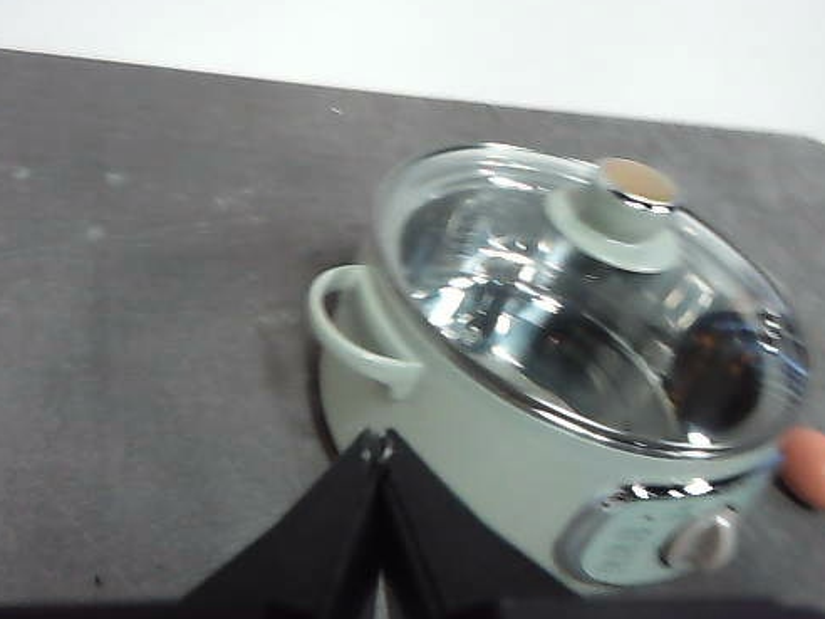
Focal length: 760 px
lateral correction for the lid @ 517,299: Right
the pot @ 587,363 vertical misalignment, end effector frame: Down 14.3 centimeters
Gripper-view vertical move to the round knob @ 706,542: Down
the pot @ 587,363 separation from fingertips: 39.8 centimeters
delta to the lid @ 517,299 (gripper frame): Right 9.2 centimeters / down 10.3 centimeters / forward 35.8 centimeters
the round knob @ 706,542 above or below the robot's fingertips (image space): Below
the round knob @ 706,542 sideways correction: Right 14.7 centimeters
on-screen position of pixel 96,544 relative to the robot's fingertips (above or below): Below
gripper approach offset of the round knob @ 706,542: 16.8 centimeters
